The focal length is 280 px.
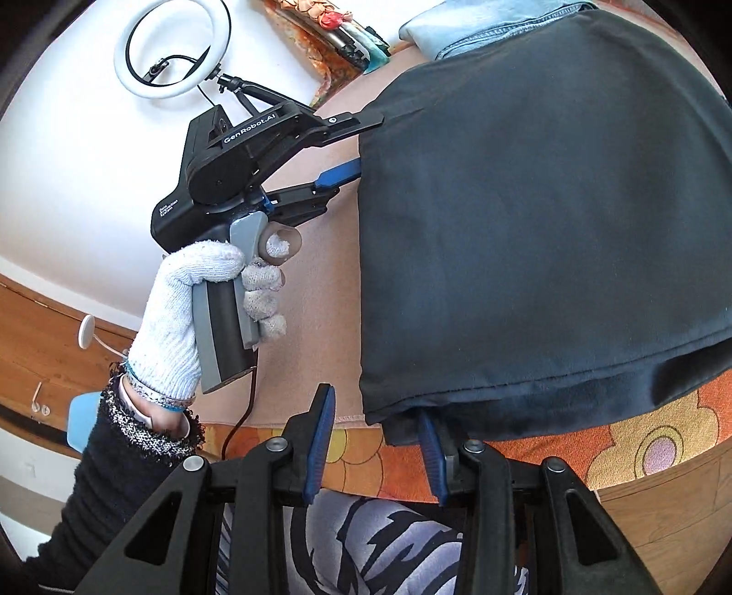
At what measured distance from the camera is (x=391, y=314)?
0.127 m

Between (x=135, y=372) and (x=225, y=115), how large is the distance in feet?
0.753

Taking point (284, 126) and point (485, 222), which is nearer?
point (485, 222)

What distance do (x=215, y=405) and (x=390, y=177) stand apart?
0.316 m

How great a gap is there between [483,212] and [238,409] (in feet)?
0.894

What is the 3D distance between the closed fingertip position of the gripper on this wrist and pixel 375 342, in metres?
0.025

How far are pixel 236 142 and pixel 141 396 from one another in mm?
193

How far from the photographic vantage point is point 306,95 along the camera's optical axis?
0.462m

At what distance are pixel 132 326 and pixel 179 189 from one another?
195.9 cm

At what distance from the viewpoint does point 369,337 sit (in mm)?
134

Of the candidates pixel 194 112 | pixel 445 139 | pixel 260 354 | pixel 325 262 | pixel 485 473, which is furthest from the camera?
pixel 194 112

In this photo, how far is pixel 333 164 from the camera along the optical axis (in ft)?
0.930

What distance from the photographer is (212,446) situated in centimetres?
28.1

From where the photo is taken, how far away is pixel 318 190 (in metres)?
0.230

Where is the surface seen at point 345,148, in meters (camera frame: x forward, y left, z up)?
(0.280, 0.027, 0.192)

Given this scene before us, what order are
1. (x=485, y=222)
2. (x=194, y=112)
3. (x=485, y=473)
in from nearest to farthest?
(x=485, y=473) → (x=485, y=222) → (x=194, y=112)

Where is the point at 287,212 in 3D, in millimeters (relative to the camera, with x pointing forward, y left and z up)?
(233, 74, 93)

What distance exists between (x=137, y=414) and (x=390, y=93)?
0.341 metres

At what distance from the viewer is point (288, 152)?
0.158m

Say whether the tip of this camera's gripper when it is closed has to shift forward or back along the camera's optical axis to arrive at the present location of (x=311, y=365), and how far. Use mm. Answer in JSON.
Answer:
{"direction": "forward", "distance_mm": 72}

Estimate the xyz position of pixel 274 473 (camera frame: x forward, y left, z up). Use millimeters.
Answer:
(69, 27, -46)

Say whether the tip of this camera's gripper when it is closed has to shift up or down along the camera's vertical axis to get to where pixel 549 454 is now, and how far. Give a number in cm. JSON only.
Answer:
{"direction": "down", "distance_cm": 2.1}

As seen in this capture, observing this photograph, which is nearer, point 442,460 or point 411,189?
point 442,460

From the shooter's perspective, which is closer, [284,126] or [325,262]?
[284,126]

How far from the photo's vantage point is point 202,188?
14.2 centimetres

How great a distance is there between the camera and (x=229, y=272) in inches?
6.47

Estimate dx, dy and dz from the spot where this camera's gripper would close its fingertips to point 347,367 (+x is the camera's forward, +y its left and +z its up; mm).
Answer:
(48, 15, 4)
